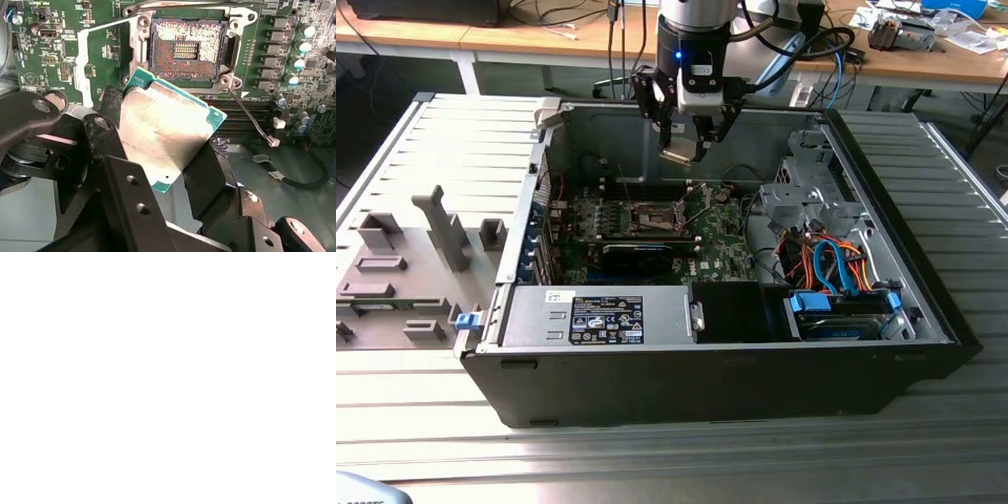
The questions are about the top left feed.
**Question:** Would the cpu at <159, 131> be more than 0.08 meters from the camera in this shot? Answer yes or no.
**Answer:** Yes

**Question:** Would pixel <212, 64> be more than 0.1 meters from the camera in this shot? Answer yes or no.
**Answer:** Yes

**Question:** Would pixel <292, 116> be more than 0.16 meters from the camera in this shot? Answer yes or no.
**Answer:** Yes

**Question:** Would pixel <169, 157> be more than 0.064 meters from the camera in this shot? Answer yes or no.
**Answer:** Yes

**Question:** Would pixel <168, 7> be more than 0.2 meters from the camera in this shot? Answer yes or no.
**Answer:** Yes

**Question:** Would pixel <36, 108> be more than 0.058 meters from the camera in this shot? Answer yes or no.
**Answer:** Yes

